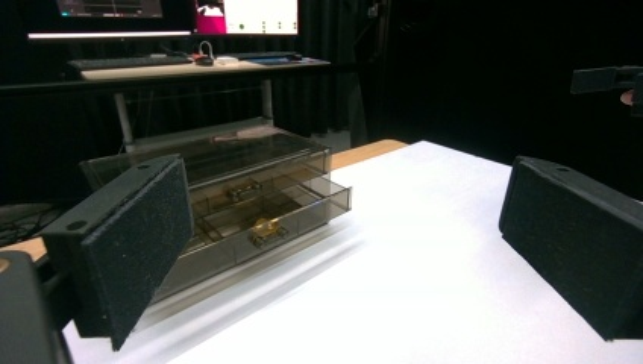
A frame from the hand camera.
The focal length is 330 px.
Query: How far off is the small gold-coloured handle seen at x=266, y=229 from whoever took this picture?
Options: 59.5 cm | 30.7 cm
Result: 30.7 cm
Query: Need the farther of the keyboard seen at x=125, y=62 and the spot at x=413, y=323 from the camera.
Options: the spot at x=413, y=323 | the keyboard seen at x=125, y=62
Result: the keyboard seen at x=125, y=62
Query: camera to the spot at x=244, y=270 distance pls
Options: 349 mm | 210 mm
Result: 349 mm
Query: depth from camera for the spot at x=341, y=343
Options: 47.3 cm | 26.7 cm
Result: 26.7 cm
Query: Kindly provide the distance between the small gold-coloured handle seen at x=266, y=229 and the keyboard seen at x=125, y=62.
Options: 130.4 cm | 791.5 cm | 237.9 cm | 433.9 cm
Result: 130.4 cm
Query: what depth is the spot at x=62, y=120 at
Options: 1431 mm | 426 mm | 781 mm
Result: 1431 mm
